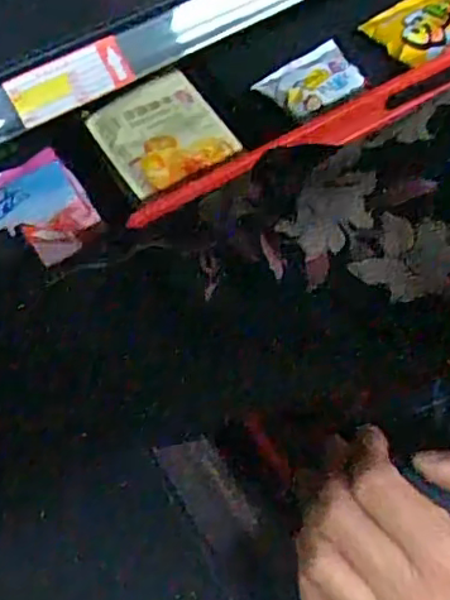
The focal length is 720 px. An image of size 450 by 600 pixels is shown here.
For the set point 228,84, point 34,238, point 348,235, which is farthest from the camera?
point 228,84

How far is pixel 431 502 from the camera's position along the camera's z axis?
1.017 feet

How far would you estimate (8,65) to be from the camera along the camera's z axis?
2.177ft

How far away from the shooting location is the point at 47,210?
0.791 metres

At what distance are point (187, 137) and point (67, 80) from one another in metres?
0.267

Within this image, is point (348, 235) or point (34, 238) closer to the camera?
point (348, 235)

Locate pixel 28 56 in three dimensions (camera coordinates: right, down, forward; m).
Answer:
(-0.178, -0.220, 0.651)

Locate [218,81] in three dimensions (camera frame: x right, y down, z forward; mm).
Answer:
(-9, -264, 858)

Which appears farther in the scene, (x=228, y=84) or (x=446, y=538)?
(x=228, y=84)

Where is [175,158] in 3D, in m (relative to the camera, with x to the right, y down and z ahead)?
(-0.054, -0.154, 0.780)

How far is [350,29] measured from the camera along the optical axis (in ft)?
3.040

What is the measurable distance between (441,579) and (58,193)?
0.611m

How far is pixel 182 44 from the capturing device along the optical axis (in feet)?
1.921

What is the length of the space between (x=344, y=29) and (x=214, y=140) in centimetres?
26.7

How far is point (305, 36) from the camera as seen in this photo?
2.910 feet

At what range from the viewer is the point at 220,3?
571mm

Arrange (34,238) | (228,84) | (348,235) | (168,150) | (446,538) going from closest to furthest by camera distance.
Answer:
1. (348,235)
2. (446,538)
3. (34,238)
4. (168,150)
5. (228,84)

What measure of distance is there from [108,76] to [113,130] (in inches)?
10.82

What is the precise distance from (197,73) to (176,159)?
12.8 cm

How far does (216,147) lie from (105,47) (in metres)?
0.266

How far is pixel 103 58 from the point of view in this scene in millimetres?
551

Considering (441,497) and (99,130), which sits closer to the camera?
(441,497)

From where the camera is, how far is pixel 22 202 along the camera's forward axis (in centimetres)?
78.5
